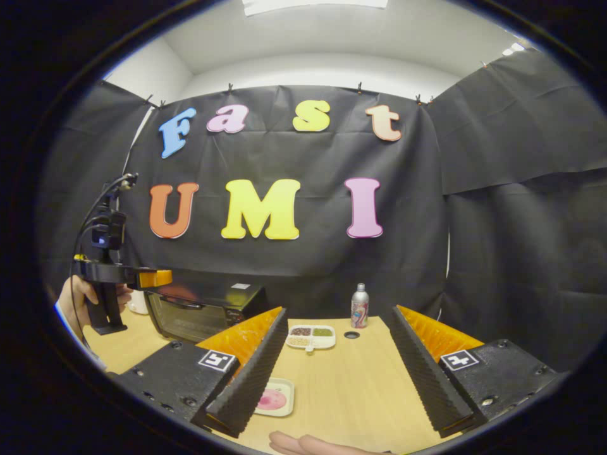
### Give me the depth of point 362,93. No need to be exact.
The camera is 37 in from point 362,93.

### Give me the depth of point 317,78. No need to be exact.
The camera is 38 in from point 317,78.

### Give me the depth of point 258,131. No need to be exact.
The camera is 36 in from point 258,131.

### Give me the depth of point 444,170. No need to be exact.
The camera is 33 in from point 444,170.

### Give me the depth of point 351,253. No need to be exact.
The camera is 34 in from point 351,253.

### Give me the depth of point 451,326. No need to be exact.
The camera is 27 in from point 451,326.

